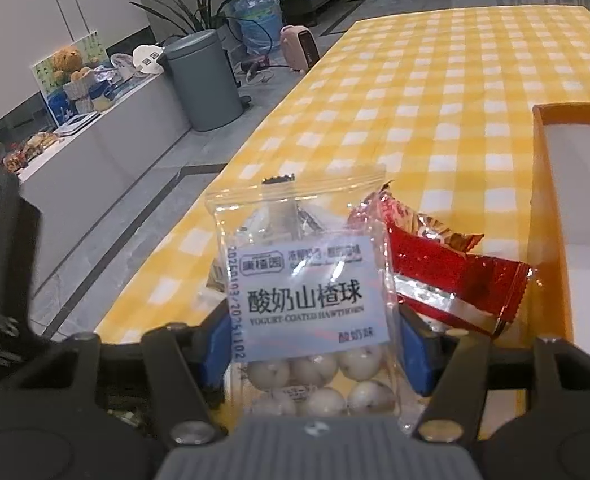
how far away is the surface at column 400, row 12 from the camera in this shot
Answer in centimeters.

266 cm

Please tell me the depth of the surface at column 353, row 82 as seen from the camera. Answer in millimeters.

623 mm

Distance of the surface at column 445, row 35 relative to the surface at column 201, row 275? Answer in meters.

0.66 m

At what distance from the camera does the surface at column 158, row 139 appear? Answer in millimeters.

1707 mm

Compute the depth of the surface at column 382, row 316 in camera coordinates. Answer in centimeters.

12 cm

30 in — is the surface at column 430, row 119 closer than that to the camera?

Yep

